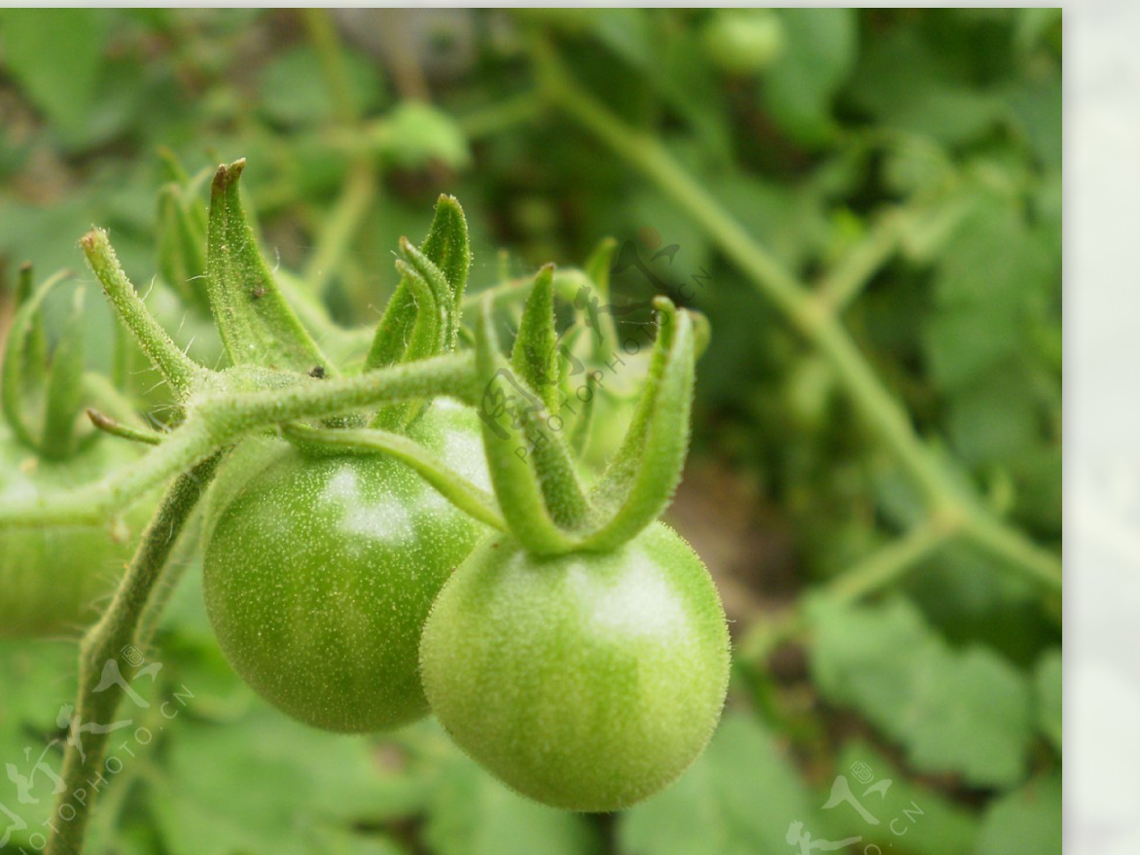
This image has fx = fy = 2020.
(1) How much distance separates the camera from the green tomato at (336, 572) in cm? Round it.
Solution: roughly 17 cm
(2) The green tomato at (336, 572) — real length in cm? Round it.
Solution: roughly 3 cm
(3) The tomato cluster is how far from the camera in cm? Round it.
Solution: roughly 17 cm
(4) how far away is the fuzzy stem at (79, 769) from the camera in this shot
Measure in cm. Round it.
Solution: roughly 19 cm
